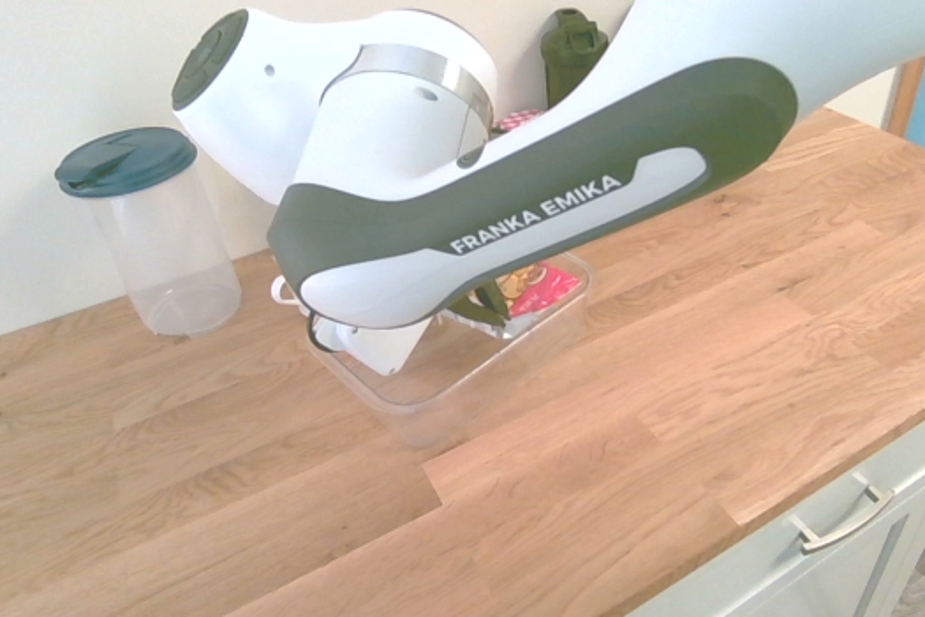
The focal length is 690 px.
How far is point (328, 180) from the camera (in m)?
0.327
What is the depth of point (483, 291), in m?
0.608
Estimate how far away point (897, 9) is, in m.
0.232
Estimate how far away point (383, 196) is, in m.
0.314
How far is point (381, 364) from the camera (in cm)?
53.1
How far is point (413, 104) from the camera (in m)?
0.348
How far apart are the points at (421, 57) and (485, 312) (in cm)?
29.9
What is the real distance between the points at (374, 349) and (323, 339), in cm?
4.0
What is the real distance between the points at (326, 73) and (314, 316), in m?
0.190
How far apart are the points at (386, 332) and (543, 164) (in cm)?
29.5
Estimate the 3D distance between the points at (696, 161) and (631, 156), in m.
0.026
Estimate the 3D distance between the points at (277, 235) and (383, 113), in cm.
7.8
